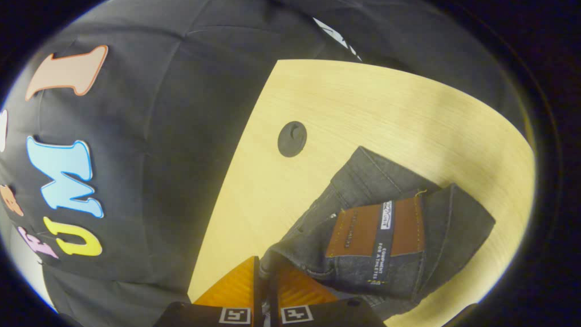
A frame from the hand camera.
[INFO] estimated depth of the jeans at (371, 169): 18.1 cm
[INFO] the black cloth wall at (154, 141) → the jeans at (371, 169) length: 46.6 cm
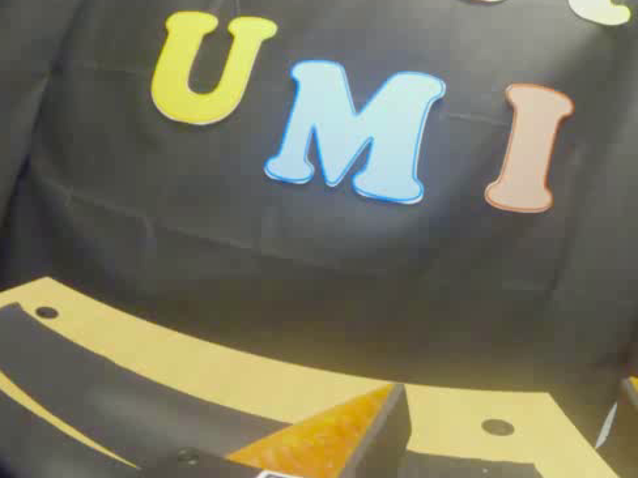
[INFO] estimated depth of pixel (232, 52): 91.2 cm
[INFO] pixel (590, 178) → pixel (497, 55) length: 38.1 cm
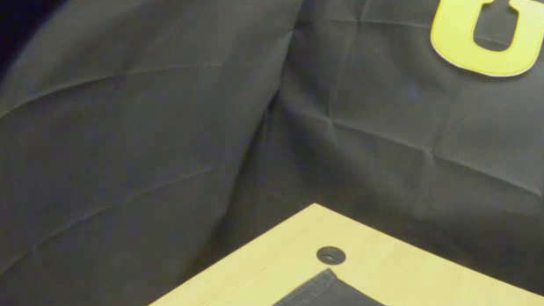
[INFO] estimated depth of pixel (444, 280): 43.8 cm
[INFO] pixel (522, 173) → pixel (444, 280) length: 38.9 cm
